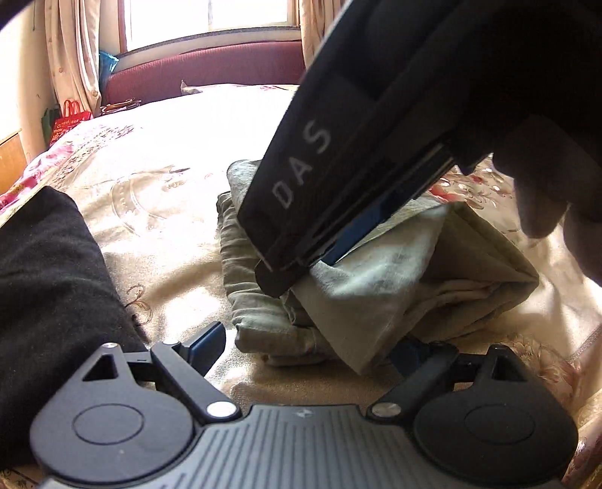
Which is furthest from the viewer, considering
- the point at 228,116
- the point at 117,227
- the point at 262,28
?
the point at 262,28

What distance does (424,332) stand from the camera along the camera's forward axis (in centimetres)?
14.1

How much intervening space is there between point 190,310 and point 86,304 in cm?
7.6

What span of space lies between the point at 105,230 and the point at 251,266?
0.205m

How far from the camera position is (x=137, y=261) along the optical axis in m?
0.218

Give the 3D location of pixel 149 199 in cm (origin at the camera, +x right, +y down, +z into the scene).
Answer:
(-18.4, -7.5, 29.3)

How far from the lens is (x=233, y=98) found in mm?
838

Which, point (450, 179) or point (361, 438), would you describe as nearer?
point (361, 438)

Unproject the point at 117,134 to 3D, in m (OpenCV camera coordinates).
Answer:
(-0.505, -0.349, 0.577)

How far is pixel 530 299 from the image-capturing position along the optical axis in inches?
7.24

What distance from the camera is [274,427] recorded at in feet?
0.180

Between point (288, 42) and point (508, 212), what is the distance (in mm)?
2127

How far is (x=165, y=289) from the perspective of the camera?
0.198m

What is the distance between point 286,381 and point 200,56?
2.244 metres

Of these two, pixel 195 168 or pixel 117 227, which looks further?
pixel 195 168

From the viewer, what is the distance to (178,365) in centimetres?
7.9

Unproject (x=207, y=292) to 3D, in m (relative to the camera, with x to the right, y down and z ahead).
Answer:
(-0.072, 0.022, 0.199)

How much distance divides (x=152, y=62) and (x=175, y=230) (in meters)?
2.158

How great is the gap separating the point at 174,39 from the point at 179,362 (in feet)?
8.029

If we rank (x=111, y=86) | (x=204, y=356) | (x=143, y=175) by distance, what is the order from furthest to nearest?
(x=111, y=86) → (x=143, y=175) → (x=204, y=356)

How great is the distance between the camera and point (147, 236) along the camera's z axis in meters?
0.245

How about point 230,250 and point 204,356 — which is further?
point 230,250

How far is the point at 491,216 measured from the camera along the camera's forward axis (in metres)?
0.294
